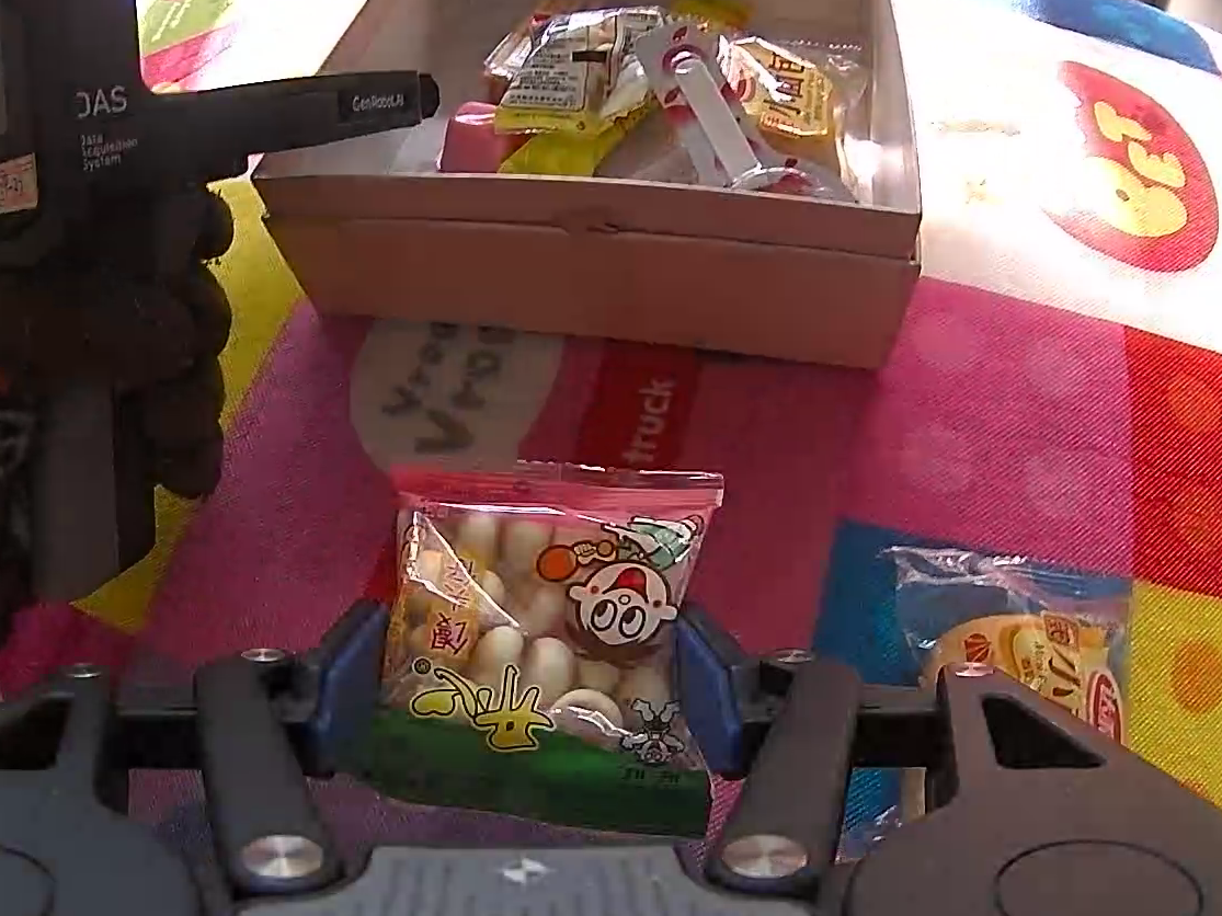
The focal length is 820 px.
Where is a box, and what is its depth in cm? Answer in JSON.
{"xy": [801, 278], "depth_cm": 21.8}
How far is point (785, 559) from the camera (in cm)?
22.2
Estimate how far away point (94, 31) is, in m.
0.155
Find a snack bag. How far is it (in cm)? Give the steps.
Pixel: (540, 581)
Endpoints: (533, 817), (556, 466)
Size in pixels = √((556 - 533)² + (817 - 466)²) = 352 px
Physical size ≈ 5.6 cm
Distance from the camera = focal length · physical size / size in pixels = 820 · 5.6 / 352 = 13.0 cm
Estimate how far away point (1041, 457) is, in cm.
22.2
